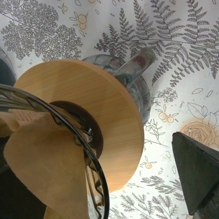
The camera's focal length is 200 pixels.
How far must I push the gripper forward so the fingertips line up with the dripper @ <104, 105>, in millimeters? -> 11 millimeters
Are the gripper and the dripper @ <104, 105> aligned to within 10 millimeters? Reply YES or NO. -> NO
